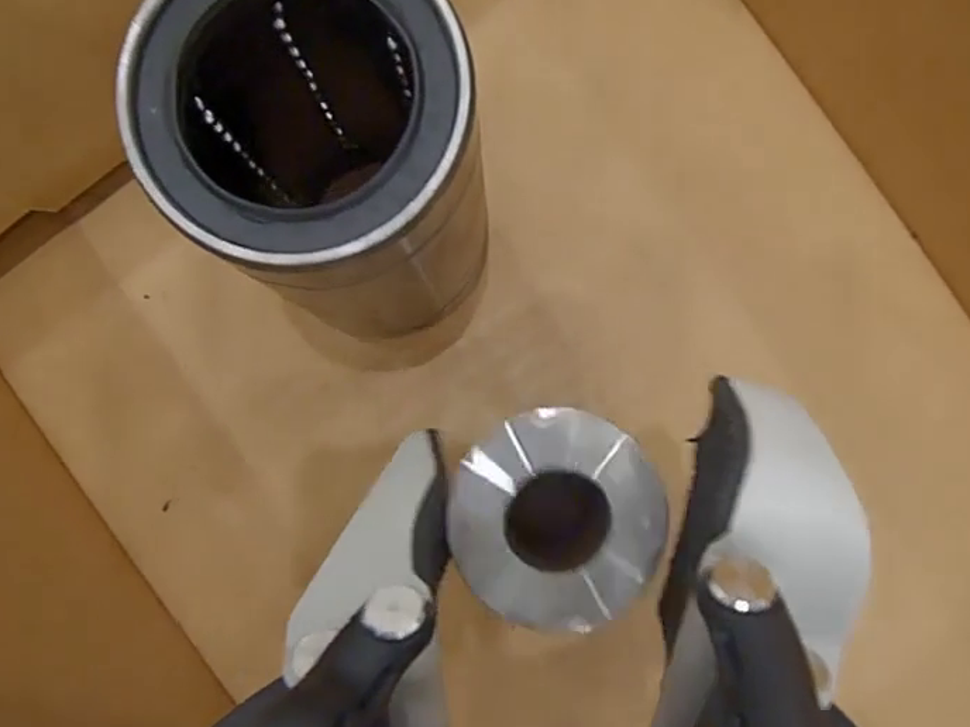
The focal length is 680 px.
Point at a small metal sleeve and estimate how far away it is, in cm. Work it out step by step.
Location: (557, 533)
Edges: (551, 631), (564, 408)
Apparent span = sqrt((564 - 551)^2 + (631 - 408)^2) = 223 px
Real span ≈ 3.6 cm
Distance = focal length * real span / apparent span = 680 * 3.6 / 223 = 11.0 cm
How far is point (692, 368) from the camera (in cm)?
15.9
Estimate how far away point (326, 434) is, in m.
0.160
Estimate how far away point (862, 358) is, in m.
0.158
